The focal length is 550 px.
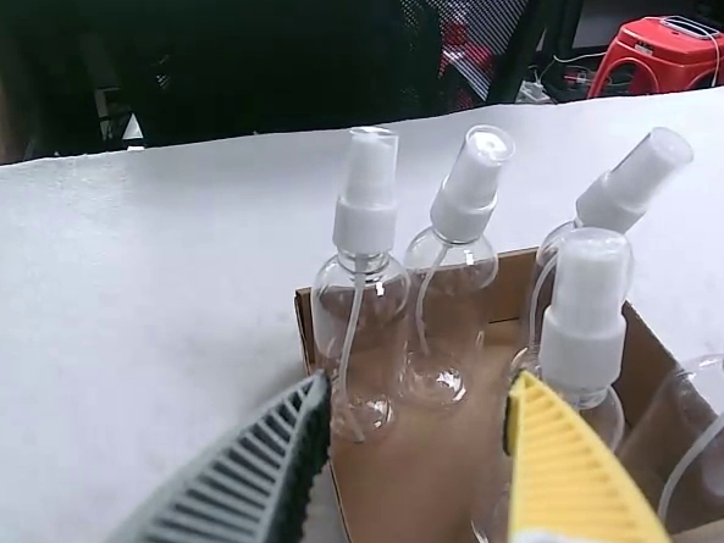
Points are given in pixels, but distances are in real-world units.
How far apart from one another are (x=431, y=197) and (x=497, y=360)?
16.7cm

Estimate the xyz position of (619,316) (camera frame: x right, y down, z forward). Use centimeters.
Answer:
(7.2, 1.3, 15.3)

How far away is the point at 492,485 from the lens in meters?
0.26

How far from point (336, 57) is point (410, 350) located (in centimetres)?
39.2

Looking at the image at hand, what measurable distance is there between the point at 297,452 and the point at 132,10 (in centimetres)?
53.7

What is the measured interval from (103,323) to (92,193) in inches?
5.89

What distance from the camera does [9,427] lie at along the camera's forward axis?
290mm

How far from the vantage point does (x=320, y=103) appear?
61.1 centimetres

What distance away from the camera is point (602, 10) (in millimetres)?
2104

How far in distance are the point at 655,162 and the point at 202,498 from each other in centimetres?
18.4

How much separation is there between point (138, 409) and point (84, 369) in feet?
0.15

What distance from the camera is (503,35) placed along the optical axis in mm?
581

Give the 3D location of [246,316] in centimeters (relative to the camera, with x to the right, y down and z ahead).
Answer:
(-7.3, 2.8, 34.6)

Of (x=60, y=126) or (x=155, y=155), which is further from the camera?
(x=60, y=126)

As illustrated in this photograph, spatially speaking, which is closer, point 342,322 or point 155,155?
point 342,322

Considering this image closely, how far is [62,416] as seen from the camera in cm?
29.5

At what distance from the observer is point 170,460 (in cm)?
27.5

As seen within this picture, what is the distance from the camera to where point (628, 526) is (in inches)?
3.56

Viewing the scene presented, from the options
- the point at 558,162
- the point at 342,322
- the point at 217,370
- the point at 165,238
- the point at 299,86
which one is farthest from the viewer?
the point at 299,86

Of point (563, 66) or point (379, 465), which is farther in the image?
point (563, 66)

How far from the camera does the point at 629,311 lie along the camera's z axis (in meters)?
0.27

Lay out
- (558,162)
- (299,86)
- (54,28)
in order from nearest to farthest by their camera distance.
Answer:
1. (558,162)
2. (299,86)
3. (54,28)

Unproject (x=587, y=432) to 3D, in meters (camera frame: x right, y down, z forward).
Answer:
(0.047, 0.034, 0.115)
